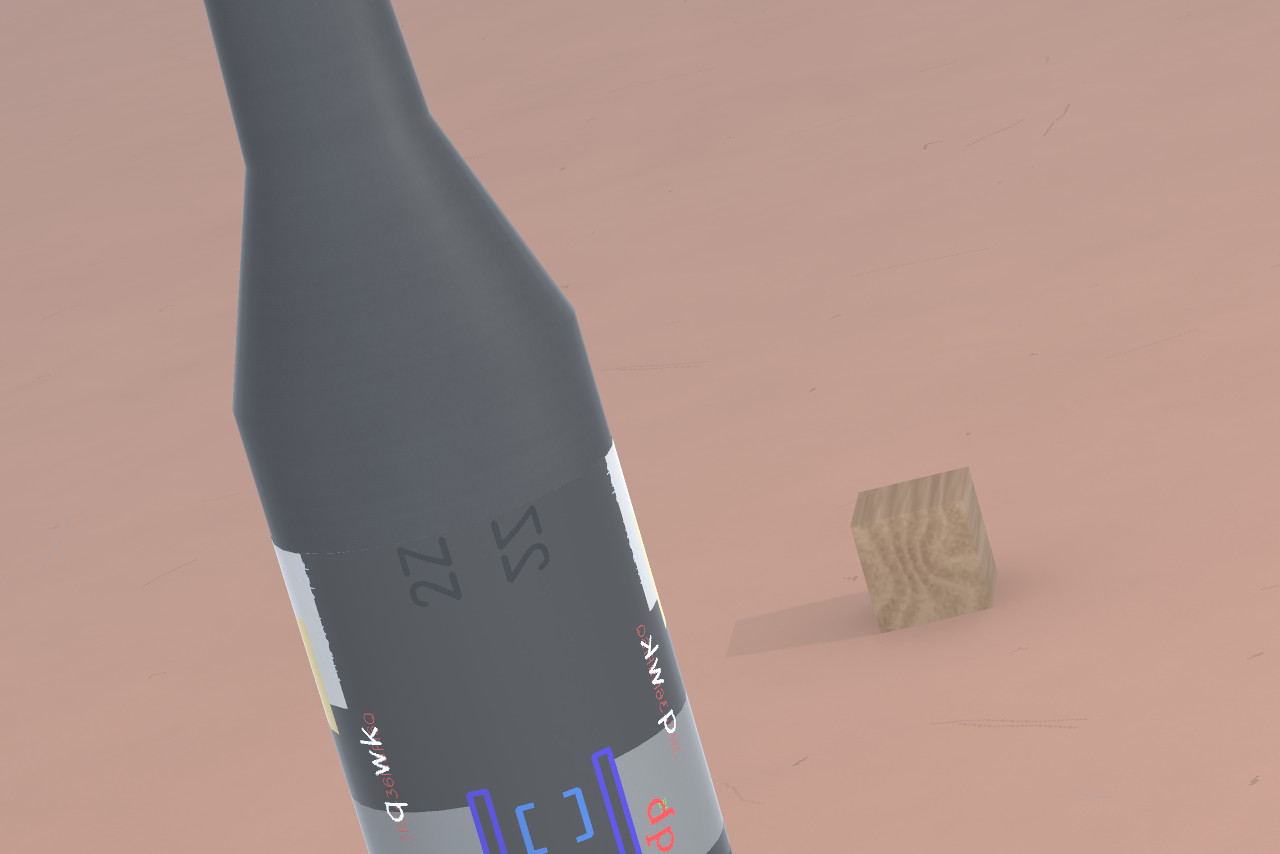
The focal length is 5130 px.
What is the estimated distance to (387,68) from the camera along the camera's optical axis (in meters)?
0.841

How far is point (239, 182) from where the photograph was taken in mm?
1840

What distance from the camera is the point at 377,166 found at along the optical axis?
839 mm

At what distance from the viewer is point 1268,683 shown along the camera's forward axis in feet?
3.321

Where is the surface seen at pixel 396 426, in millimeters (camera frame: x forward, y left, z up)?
(835, 40, 0)

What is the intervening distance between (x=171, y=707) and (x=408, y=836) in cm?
35.9

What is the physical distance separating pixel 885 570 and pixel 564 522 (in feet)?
0.888

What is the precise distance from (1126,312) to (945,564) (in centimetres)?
22.7

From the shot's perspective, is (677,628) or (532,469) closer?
(532,469)

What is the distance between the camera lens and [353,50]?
837 millimetres

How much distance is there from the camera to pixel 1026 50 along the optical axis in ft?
5.501

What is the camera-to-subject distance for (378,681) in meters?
0.851

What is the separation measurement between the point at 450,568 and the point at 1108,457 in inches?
15.03

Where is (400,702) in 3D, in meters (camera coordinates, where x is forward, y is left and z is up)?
(0.850, 0.040, -0.046)

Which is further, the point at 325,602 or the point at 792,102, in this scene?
the point at 792,102

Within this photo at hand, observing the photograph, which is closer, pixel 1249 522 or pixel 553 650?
pixel 553 650

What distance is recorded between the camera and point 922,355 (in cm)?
133.4
